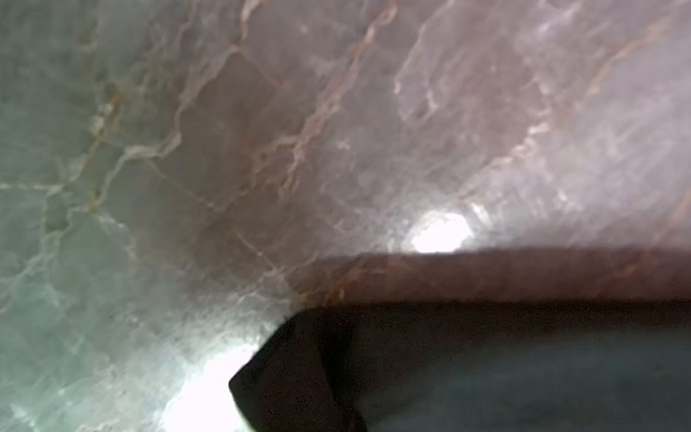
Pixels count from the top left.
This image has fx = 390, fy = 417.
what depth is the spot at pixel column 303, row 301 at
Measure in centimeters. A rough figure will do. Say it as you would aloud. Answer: Ten centimetres
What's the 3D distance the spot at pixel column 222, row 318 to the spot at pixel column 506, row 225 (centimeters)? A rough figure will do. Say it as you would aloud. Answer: Seven centimetres
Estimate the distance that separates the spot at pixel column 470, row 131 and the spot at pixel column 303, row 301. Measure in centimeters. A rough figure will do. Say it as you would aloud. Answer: Five centimetres
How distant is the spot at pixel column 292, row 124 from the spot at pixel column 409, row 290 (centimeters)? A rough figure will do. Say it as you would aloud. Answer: Five centimetres
